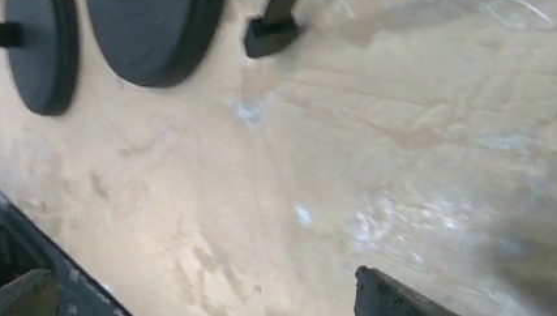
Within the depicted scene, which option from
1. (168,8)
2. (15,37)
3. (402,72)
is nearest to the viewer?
(402,72)

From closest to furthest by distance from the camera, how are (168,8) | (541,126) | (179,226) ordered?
1. (541,126)
2. (168,8)
3. (179,226)

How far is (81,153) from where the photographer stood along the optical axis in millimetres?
360

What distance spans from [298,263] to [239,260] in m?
0.04

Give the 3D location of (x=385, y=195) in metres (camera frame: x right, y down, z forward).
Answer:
(0.032, 0.012, 0.179)

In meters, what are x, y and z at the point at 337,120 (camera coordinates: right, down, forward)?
(0.018, -0.012, 0.191)

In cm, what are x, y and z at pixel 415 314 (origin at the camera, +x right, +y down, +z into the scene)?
(2.6, 3.0, 11.0)

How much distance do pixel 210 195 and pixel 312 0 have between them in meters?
0.10

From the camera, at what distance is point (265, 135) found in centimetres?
21.9

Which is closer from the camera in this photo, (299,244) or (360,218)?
(360,218)

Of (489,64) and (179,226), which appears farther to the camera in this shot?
(179,226)

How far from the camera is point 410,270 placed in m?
0.18

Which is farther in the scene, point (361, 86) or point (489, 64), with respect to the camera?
point (361, 86)

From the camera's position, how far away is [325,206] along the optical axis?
200 mm

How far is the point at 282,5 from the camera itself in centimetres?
17.6

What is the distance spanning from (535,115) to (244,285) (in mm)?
138

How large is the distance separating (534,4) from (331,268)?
0.10m

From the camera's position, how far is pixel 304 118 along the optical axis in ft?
0.66

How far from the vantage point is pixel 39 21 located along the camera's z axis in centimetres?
34.6

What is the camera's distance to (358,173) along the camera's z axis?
18.6 cm

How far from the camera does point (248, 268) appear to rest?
237 millimetres

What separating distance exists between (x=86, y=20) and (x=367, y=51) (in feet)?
0.69

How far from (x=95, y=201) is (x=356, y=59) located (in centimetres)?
22.8
